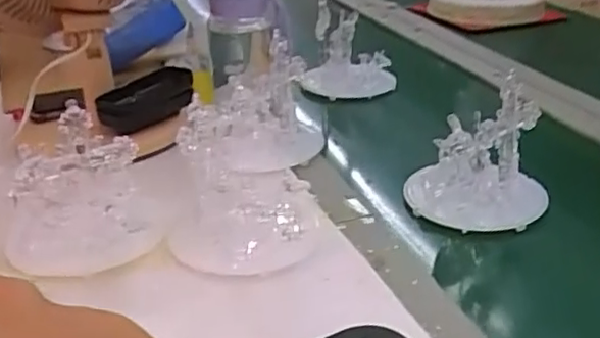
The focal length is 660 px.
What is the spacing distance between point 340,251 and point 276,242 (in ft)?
0.173

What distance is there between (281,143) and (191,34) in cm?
38.4

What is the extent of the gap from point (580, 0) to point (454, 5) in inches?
9.80

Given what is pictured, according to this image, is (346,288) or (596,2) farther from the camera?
(596,2)

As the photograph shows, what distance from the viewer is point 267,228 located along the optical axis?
53.0 centimetres

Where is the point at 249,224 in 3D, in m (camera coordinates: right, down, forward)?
(-0.040, 0.044, 0.531)

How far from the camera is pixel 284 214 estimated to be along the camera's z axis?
22.11 inches

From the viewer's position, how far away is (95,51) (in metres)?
0.712

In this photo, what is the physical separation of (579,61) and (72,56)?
3.119ft

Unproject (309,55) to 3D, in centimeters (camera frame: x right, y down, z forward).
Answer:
(1.3, -15.7, 91.8)

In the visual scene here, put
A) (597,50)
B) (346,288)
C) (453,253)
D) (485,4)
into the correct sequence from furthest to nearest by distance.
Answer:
(597,50) > (485,4) > (453,253) > (346,288)

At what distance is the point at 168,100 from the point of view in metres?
0.751

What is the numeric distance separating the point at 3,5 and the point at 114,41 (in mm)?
289

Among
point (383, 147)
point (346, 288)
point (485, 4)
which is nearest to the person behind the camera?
point (346, 288)

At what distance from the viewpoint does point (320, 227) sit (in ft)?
1.902

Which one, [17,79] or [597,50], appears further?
[597,50]

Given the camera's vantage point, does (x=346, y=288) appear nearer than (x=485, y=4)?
Yes

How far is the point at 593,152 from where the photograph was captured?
66.0 centimetres

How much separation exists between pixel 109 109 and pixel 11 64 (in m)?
0.488

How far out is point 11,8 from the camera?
0.695m

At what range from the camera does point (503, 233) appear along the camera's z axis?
574 mm

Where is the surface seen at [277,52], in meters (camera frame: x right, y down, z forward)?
(-0.023, -0.117, 0.667)

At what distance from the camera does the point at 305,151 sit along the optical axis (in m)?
0.706
